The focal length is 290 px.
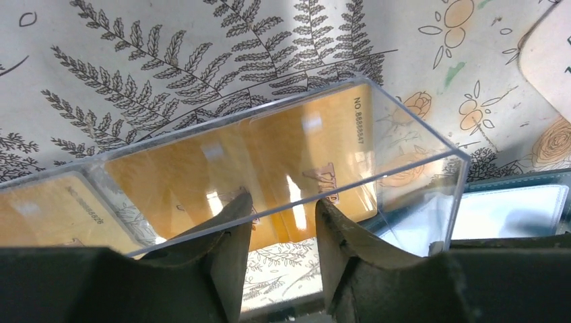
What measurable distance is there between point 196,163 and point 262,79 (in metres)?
0.05

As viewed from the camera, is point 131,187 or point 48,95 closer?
point 48,95

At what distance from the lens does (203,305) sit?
6.3 cm

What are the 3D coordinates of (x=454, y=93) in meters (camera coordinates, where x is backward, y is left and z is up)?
(-0.143, -0.084, 0.035)

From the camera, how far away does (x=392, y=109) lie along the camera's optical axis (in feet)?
0.46

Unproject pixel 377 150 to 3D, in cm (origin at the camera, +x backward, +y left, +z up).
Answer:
(-14.9, -4.7, 0.7)

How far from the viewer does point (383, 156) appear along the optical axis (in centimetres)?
15.2

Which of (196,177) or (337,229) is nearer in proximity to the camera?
(337,229)

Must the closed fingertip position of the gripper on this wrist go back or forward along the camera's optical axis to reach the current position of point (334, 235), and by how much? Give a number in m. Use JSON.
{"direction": "back", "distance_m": 0.057}

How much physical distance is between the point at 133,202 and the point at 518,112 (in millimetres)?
210

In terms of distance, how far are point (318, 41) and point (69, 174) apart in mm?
122

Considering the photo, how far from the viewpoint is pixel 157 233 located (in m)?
0.15

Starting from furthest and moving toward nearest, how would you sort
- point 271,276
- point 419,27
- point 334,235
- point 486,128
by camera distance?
point 271,276
point 486,128
point 419,27
point 334,235

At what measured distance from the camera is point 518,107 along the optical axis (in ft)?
0.51

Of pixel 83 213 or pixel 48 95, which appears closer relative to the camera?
pixel 48 95

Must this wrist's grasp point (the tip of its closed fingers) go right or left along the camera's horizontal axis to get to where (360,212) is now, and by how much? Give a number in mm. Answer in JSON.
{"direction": "right", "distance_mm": 47}

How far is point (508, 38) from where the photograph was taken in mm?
130

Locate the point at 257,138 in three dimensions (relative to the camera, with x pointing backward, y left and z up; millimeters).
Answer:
(-134, 14, 12)

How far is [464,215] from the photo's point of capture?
0.19m

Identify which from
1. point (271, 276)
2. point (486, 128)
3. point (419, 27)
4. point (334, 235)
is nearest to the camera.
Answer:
point (334, 235)

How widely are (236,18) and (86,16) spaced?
0.05m

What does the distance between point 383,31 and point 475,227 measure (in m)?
0.15

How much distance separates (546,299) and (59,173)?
0.16 m

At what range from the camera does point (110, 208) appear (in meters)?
0.14

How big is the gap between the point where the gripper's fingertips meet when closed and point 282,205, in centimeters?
0.4

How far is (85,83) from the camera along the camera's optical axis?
10.7 cm

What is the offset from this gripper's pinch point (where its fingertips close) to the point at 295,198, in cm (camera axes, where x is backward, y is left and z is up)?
(-0.5, -0.7, 0.0)
